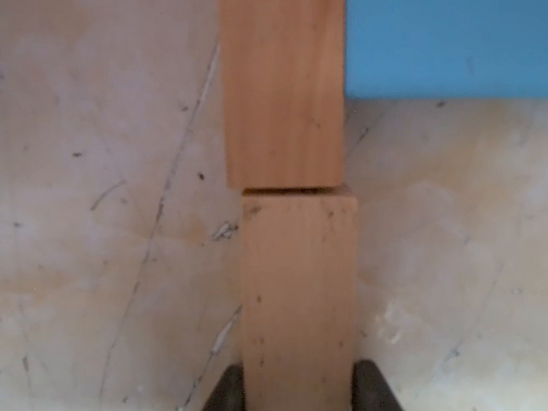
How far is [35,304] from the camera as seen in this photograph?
0.316ft

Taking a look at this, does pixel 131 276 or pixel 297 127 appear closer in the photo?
pixel 297 127

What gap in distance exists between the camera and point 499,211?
3.52 inches

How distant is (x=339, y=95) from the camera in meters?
0.070

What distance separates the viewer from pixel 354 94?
0.231 ft

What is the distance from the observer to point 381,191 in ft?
0.290

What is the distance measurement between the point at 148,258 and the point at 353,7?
72 millimetres

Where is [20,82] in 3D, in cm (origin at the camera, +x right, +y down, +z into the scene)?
(-5.6, -2.6, 8.3)

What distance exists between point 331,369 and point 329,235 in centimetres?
3.0

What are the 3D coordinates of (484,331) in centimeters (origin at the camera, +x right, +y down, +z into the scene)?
(5.8, 3.2, 9.8)

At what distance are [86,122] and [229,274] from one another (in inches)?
1.87

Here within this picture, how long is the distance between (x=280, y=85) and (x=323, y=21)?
0.046 feet

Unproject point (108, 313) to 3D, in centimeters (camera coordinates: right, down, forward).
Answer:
(-4.2, 2.5, 9.7)

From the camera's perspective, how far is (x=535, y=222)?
9.0 cm

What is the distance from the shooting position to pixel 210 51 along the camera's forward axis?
0.081 meters

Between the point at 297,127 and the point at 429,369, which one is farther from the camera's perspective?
the point at 429,369

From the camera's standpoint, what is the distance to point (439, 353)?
0.100 metres

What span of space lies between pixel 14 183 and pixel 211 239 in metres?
0.047

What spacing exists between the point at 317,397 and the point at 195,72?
75 mm

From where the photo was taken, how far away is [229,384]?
0.088 metres
